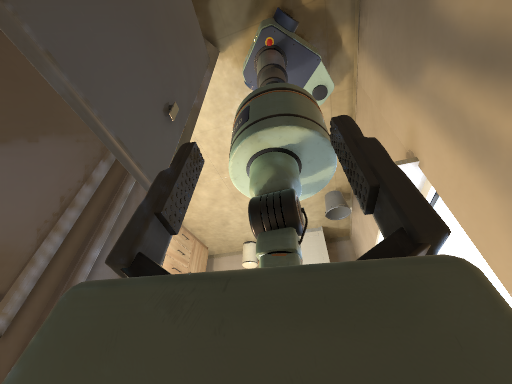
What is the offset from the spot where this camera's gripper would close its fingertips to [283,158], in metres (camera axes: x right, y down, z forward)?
(0.073, -0.062, 0.462)

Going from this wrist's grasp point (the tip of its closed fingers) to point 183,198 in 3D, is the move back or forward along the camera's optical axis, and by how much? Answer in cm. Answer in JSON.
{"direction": "back", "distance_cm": 2.4}

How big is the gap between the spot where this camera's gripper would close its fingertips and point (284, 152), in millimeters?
499

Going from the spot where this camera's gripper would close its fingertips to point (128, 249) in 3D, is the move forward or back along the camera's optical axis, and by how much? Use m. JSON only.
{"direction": "back", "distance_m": 0.057}

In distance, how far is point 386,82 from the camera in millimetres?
1075

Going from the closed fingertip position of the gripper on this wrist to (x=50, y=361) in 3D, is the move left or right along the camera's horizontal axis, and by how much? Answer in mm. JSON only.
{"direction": "left", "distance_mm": 40}

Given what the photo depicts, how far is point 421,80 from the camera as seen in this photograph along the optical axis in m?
0.793

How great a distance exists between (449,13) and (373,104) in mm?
718

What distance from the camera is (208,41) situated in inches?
54.45

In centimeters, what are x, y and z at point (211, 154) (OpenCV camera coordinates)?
(-44.2, -37.3, 211.5)

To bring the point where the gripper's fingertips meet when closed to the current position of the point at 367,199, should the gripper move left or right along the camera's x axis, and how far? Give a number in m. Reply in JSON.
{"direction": "right", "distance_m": 0.038}

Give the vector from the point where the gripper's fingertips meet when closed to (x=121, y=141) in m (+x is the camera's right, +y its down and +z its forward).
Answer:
(-0.111, -0.009, 0.038)

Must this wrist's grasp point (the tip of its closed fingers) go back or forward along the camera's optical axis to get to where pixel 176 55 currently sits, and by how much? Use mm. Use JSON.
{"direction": "forward", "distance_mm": 154}

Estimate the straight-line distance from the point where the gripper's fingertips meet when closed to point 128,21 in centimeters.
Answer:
18.5

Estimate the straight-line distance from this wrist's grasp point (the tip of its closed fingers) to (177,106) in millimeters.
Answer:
171

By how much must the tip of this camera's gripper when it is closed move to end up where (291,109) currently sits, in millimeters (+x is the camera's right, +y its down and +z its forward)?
(97, -203, 472)

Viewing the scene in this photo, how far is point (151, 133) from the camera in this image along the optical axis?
209 millimetres

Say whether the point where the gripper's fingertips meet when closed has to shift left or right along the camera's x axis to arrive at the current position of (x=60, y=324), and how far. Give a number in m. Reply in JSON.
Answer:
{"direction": "left", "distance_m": 0.043}

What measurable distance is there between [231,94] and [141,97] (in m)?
1.604

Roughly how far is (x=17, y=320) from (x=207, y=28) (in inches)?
62.51
